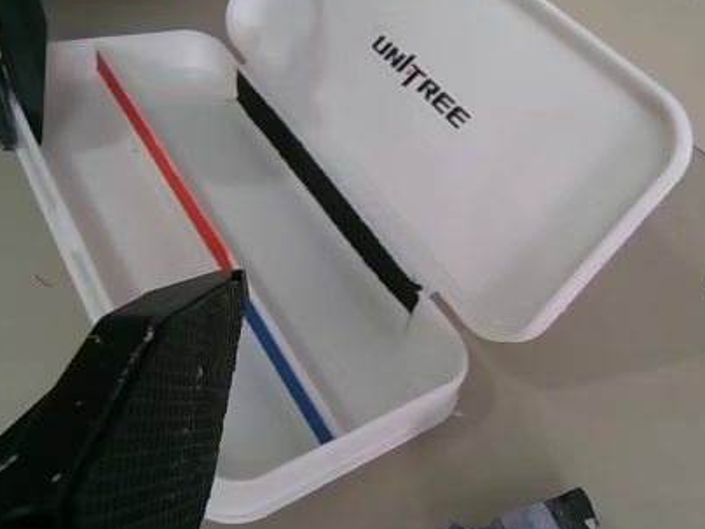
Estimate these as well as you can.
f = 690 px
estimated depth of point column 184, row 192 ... 10.2 inches
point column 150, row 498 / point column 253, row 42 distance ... 9.7 inches
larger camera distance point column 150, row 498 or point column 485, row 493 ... point column 485, row 493
